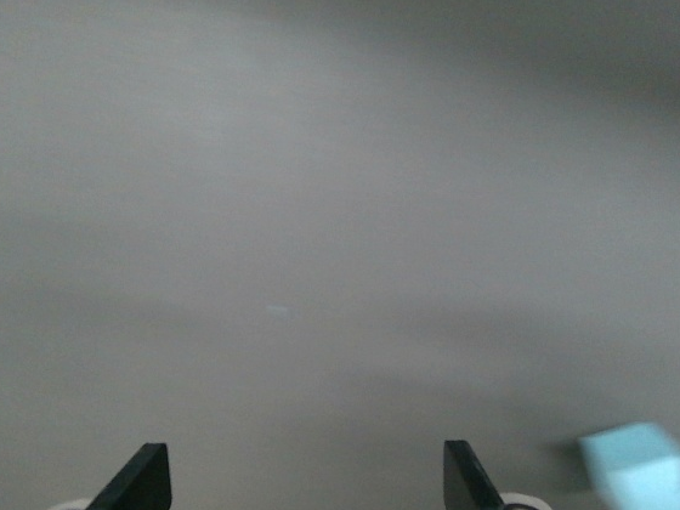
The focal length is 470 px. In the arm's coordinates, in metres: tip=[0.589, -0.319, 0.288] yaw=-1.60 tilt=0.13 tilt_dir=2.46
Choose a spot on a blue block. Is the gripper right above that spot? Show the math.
Blue block: pixel (642, 471)
Going straight down, the gripper lands at: (350, 301)
Offset right in the picture: about 0.255 m
Offset up in the picture: about -0.142 m
Picture right, in the arm's axes = (cos(yaw), sin(yaw)) = (cos(-1.60), sin(-1.60)) = (-0.029, -1.000)
Picture up, in the arm's axes = (-sin(yaw), cos(yaw)) = (1.000, -0.029)
Move = offset right * picture right + offset up * picture up = 0.255 * (-0.029, -1.000) + (-0.142) * (1.000, -0.029) = (-0.149, -0.251) m
New position = tip + move = (0.589, -0.319) + (-0.149, -0.251) = (0.440, -0.570) m
Distance to move = sqrt((-0.149)^2 + (-0.251)^2) = 0.292 m
Lined up (within 0.02 m)? 0.292 >= 0.02, so no
